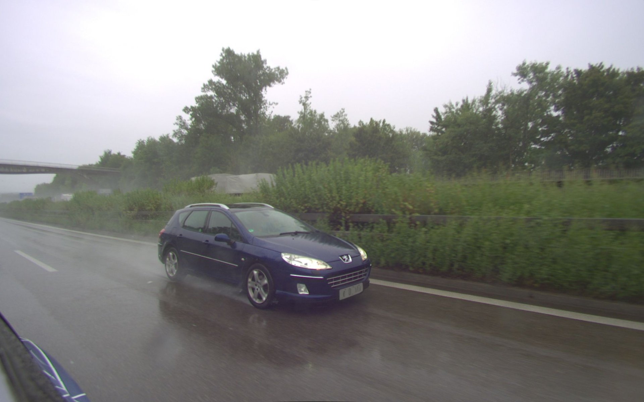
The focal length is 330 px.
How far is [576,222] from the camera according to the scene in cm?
515

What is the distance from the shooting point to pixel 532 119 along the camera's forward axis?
85.2 ft

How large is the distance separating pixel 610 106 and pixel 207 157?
51825mm

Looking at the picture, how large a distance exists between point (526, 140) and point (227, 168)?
4497 centimetres

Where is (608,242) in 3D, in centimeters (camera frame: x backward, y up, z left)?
(-479, -59, -417)

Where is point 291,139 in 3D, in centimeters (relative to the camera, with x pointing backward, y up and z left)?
(-4475, 788, 333)

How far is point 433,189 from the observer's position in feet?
23.9

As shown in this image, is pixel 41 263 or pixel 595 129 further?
pixel 595 129

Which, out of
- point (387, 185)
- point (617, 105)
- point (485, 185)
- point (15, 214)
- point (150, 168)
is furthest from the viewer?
point (150, 168)

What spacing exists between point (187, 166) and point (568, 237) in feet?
236

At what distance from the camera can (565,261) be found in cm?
507

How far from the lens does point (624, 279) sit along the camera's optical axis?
4624mm

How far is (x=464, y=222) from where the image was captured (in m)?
6.41

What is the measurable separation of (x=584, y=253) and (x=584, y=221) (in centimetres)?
47

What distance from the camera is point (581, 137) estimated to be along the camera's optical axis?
71.7 feet

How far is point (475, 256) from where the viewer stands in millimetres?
6001

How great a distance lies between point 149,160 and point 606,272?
8113 cm

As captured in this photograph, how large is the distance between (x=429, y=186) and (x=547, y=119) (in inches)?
840

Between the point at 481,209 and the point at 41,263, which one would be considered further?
the point at 41,263

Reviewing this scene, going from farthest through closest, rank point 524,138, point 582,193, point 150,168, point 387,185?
point 150,168, point 524,138, point 387,185, point 582,193

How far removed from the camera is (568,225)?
5329 mm

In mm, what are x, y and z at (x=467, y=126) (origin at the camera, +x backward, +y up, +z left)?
(-25749, 5472, -11547)

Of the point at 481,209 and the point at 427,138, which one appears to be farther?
the point at 427,138
